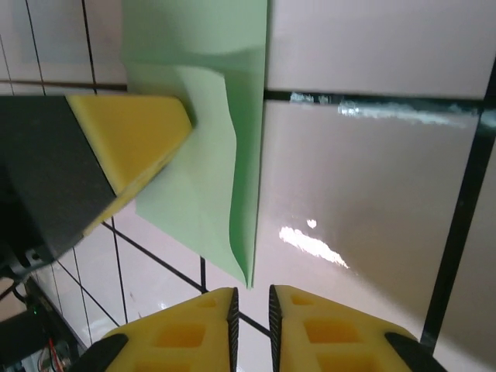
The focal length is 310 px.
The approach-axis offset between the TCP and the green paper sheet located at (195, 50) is 6.7 centimetres.
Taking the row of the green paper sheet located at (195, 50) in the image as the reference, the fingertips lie below it.
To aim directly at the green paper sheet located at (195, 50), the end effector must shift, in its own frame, up.
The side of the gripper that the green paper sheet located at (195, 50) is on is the left.
